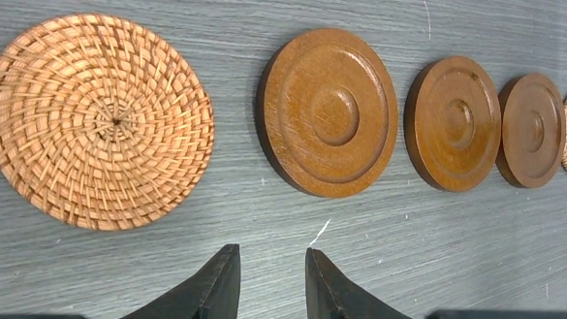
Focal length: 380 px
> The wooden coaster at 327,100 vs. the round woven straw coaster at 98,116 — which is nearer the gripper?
the round woven straw coaster
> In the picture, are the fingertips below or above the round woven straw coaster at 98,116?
below
